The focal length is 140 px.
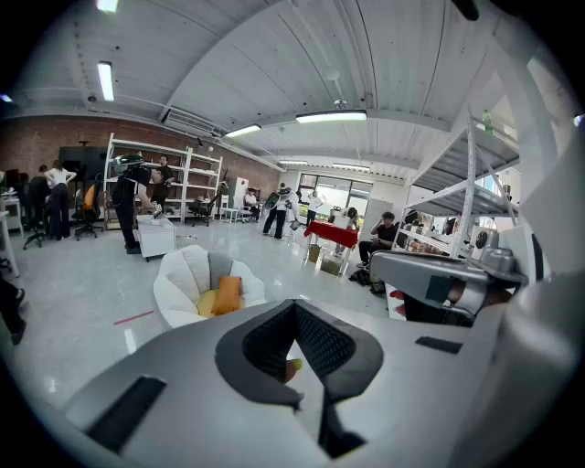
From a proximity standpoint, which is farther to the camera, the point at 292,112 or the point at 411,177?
the point at 411,177

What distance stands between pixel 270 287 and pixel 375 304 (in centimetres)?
138.2

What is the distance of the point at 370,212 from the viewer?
4791mm

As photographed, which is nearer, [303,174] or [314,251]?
[314,251]

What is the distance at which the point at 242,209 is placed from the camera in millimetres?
4748

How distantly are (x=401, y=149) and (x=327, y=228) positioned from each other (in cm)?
278.1

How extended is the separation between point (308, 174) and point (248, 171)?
8.390ft

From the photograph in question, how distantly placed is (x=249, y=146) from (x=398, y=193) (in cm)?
598.5

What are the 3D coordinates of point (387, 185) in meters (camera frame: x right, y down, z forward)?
(3.668, -1.871, 4.603)

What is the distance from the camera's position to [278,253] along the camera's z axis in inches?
104.26

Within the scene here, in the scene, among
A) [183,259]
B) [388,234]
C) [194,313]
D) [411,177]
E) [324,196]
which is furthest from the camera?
[324,196]

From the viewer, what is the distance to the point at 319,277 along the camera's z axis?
6.723 ft

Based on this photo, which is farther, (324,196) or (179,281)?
(324,196)

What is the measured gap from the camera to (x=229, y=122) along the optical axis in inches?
114.08

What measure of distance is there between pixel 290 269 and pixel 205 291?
1367mm

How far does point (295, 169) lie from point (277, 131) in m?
2.63

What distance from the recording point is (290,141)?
3772 mm

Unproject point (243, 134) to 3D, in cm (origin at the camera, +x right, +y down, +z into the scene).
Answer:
(-152.2, -306.0, 362.8)

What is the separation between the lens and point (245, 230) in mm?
3700

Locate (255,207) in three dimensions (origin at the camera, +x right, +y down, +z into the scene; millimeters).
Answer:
(-1401, -987, 5061)

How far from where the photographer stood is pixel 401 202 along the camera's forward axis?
14.109ft

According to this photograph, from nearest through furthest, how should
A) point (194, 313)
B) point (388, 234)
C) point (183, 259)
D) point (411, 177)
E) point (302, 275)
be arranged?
point (194, 313)
point (183, 259)
point (302, 275)
point (388, 234)
point (411, 177)

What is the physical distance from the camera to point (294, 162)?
481.7cm
